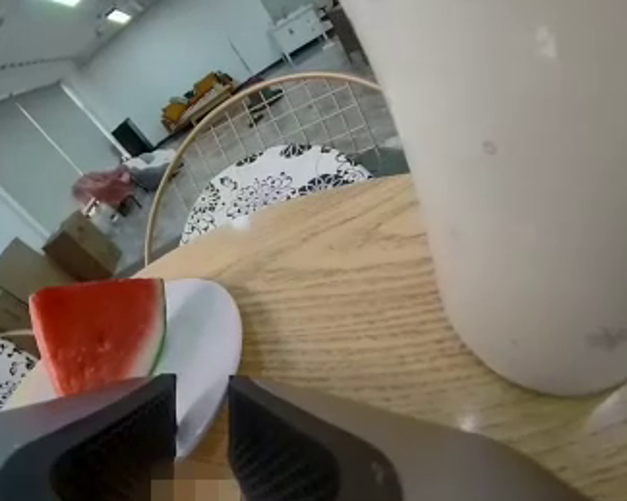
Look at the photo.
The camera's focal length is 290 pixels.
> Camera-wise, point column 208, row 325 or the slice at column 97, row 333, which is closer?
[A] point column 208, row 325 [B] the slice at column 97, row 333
B
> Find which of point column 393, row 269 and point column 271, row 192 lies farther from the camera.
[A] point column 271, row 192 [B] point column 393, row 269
A
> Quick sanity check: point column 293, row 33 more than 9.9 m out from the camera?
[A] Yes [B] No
B
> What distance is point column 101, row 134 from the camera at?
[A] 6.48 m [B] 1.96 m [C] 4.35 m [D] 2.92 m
C
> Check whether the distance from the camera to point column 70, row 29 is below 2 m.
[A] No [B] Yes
A
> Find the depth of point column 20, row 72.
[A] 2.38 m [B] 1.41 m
A
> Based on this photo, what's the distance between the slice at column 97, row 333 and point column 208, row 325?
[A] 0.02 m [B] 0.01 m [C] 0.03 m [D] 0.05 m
D
